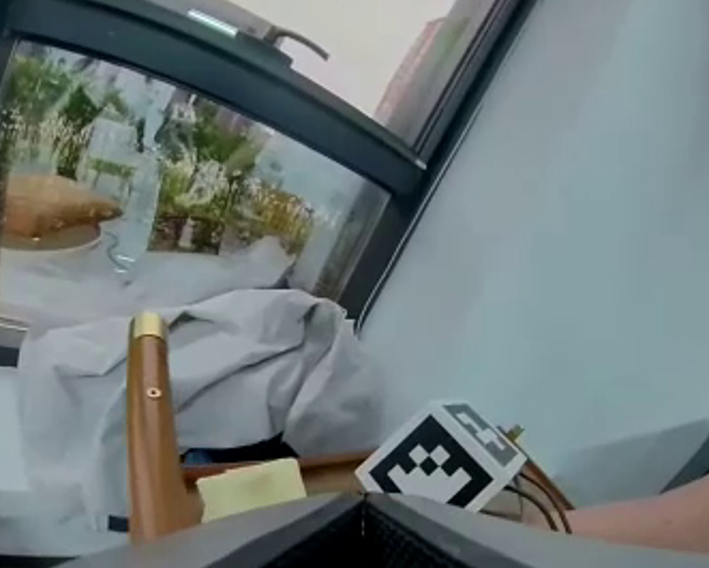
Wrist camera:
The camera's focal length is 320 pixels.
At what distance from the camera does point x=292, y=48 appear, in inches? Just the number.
21.6

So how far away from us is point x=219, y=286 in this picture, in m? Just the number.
0.794

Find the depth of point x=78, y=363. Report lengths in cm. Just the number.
47.9

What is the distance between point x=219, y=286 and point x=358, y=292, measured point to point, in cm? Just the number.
35.8

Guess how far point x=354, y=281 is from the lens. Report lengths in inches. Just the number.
34.0

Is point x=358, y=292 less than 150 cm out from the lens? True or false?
True.

